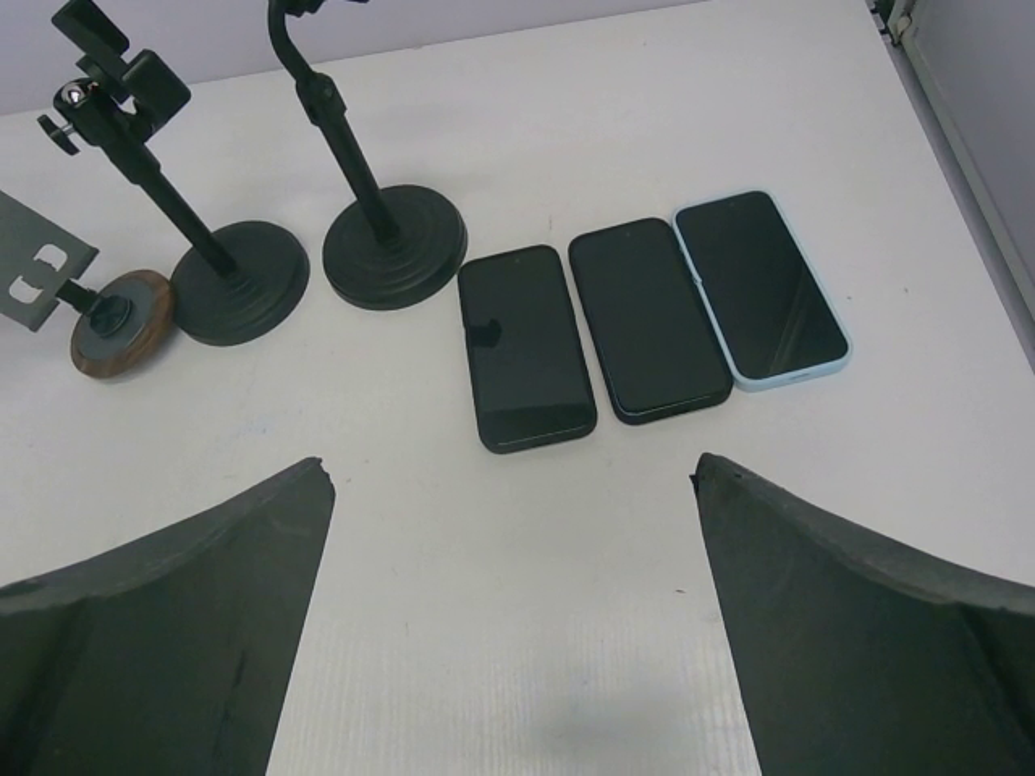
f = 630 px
<question>Tell me how wide the phone at (659,351) is.</question>
<answer>approximately 3.0 inches</answer>
<question>Quick one: the stand at (243,278) or the pale blue case at (820,371), which is farther out from the camera?</question>
<answer>the stand</answer>
